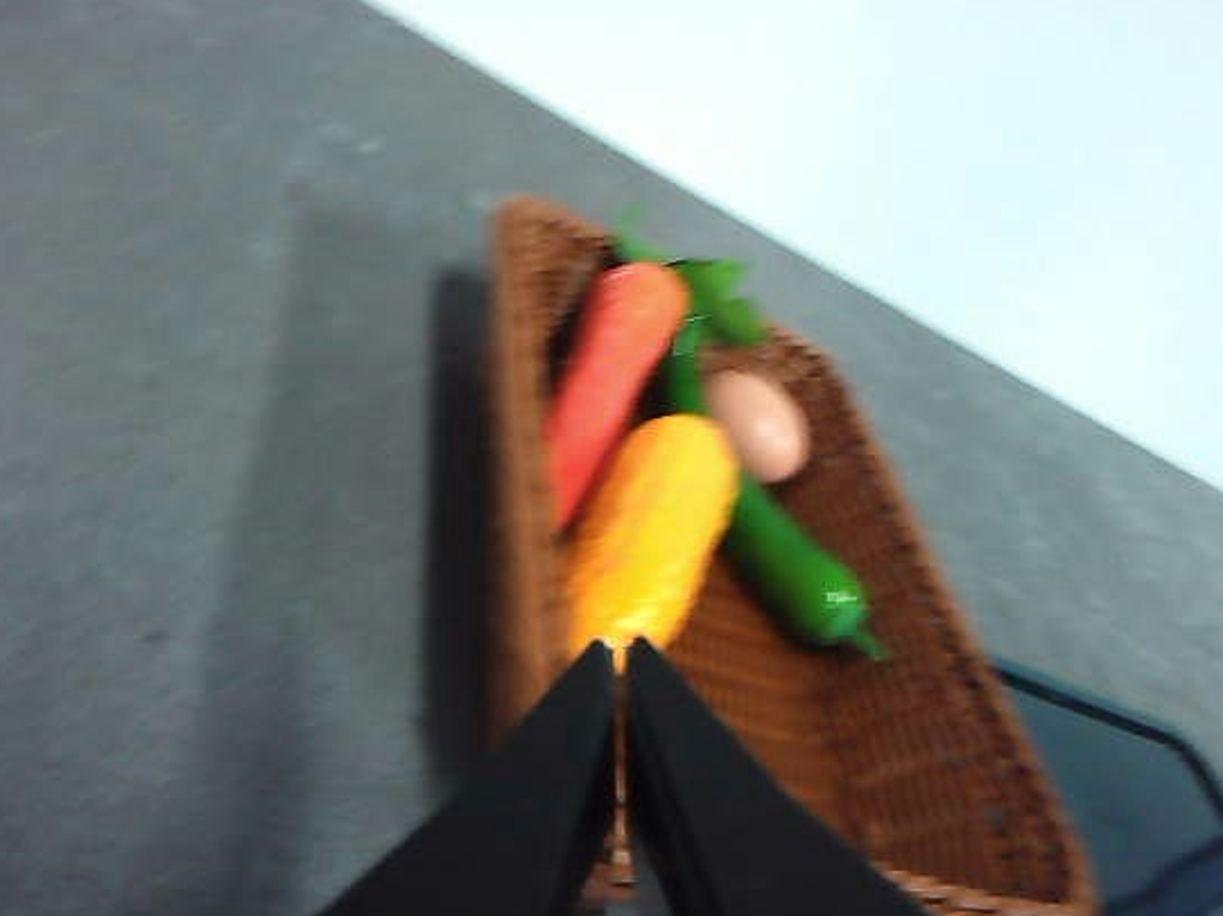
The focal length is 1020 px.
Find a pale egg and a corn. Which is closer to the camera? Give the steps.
Pale egg: pixel (760, 426), depth ≈ 45.5 cm
Corn: pixel (654, 532), depth ≈ 32.4 cm
Depths: 32.4 < 45.5
Answer: corn
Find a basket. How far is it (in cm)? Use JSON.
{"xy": [909, 761], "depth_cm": 36.0}
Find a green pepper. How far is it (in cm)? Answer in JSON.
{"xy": [790, 562], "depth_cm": 39.6}
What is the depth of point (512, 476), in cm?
29.8
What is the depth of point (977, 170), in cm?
84.0
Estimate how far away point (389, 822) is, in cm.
26.5
